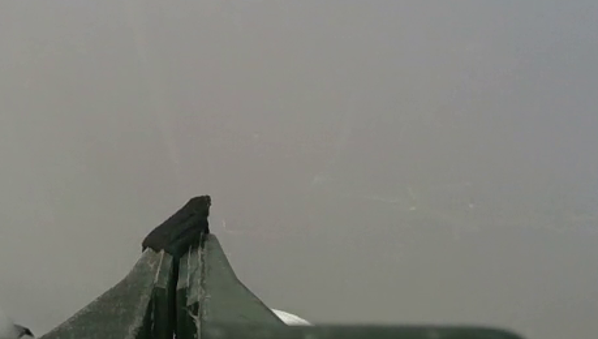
**Need to know if point (125, 201) is further from the camera than point (395, 145).
[A] Yes [B] No**
A

**Need to know if point (525, 34) is further from the camera than point (130, 150).
[A] Yes [B] No**
B

**Need to know if point (549, 327) is further from the camera than point (426, 14).
[A] Yes [B] No**
A

